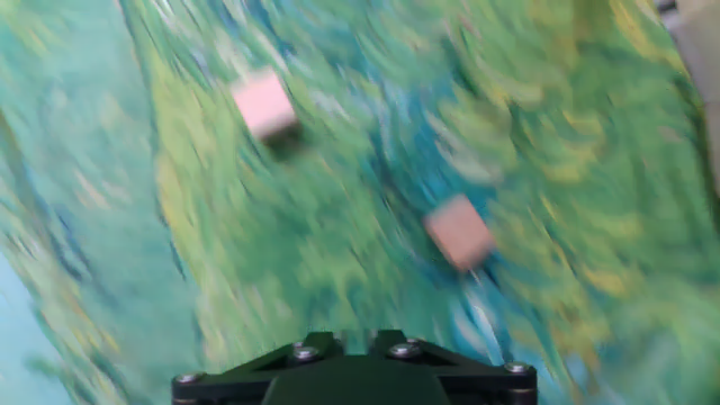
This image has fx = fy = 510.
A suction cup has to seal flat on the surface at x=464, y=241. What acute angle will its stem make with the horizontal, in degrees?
88°
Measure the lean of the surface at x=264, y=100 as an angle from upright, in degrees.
89°
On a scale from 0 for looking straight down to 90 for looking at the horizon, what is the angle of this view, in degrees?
1°
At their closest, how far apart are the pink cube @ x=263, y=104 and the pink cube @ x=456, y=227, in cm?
10 cm
